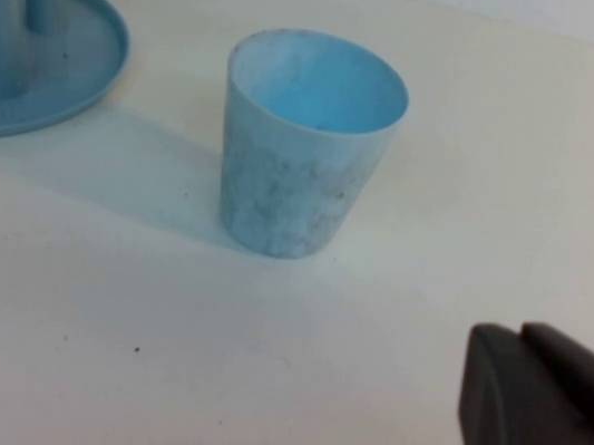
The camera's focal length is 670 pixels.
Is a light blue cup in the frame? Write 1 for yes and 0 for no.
1
